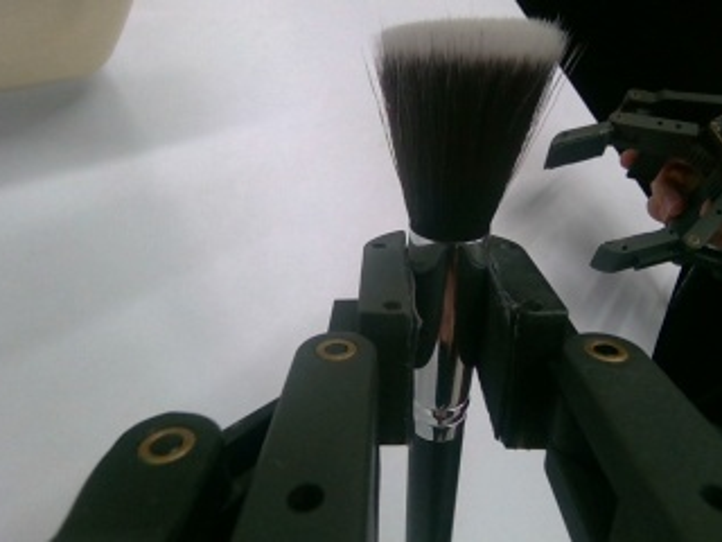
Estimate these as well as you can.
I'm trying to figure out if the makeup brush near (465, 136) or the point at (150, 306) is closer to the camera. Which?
the makeup brush near (465, 136)
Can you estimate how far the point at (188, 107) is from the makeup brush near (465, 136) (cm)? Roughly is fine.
16cm
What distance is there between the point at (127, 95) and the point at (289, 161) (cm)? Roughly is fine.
7cm
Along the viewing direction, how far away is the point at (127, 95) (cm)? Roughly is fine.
19cm
